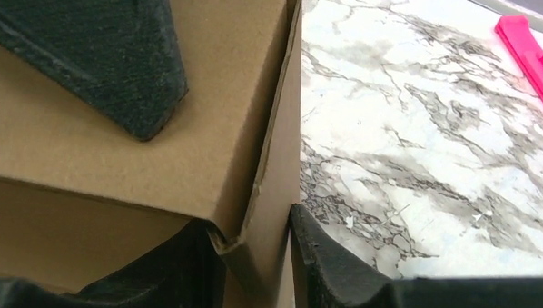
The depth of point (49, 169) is 8.6 centimeters.
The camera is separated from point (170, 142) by 8.9 centimeters.
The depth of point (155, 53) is 6.8 centimeters.
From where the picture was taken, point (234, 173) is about 9.0 centimeters away.
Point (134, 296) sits 6.3 centimeters from the camera.
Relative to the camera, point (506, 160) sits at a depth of 29.2 centimeters.
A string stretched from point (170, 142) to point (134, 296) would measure 3.7 centimeters.
